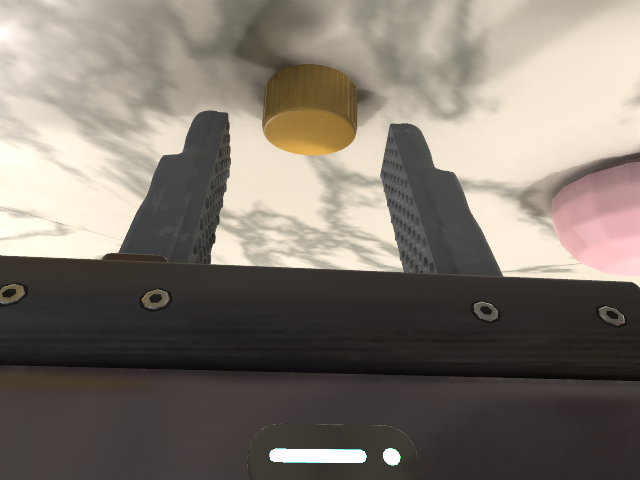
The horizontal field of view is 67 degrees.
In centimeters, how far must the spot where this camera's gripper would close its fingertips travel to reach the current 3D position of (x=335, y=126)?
1.3

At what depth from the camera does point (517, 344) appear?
0.231ft

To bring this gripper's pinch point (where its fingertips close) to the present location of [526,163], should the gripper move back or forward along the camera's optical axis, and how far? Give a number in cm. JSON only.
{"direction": "forward", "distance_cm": 4.7}

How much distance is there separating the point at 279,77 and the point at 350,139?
3.0 cm

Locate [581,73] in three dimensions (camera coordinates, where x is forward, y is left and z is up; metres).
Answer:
(0.148, -0.081, 0.051)

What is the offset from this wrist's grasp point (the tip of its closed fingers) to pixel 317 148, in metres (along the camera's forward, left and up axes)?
(0.005, -0.003, 0.000)

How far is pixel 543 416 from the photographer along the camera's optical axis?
0.061 meters

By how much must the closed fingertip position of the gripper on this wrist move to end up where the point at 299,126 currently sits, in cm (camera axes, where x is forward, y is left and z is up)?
(-0.9, 0.3, 0.4)

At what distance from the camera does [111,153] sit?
20.9cm

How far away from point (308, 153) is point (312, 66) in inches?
1.26

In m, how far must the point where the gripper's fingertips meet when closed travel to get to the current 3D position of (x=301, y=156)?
0.047

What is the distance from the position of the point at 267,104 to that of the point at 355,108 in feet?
0.093

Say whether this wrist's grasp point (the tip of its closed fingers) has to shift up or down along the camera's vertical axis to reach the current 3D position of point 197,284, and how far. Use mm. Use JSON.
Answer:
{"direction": "down", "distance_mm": 39}

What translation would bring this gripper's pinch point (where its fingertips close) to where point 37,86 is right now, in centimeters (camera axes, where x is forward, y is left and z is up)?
(0.2, 9.2, 2.0)

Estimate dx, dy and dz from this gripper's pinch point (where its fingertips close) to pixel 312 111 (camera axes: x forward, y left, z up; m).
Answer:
(-0.017, -0.002, 0.007)

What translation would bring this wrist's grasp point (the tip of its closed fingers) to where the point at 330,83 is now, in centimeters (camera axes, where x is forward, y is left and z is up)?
(-1.4, -0.7, 1.6)

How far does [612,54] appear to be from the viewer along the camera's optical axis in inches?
5.49

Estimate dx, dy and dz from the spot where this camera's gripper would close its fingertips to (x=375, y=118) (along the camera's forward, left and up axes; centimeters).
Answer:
(1.5, -2.4, 1.3)

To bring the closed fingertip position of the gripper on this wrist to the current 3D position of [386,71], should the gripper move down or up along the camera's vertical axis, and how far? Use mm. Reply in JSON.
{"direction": "up", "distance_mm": 21}

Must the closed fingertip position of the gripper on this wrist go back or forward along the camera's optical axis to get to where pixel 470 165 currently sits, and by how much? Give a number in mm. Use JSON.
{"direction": "forward", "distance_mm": 50}
